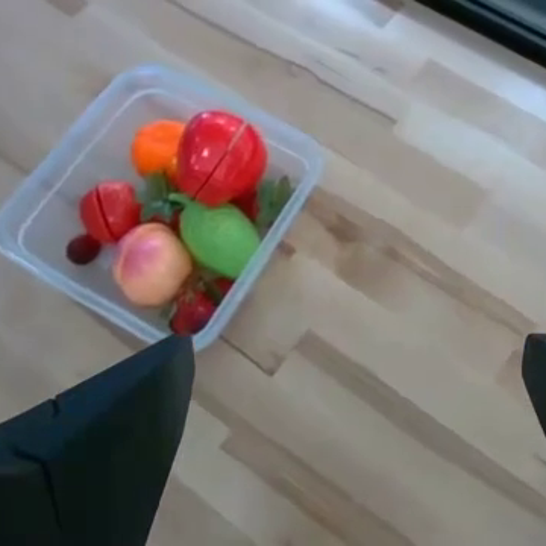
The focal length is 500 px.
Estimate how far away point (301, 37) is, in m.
0.46
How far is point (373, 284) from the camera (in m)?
0.37
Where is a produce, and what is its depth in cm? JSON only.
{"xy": [152, 266], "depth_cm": 32.9}
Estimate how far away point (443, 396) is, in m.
0.34
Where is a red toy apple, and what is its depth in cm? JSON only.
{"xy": [223, 156], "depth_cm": 31.5}
